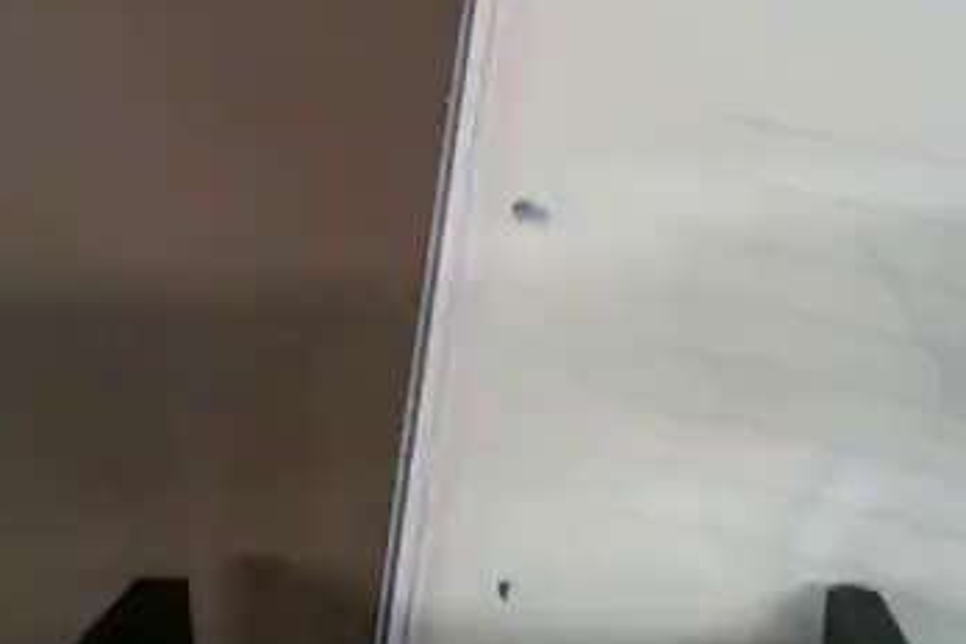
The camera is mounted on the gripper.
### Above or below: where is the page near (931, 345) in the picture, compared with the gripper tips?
above

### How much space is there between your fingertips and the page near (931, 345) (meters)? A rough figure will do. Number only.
0.07

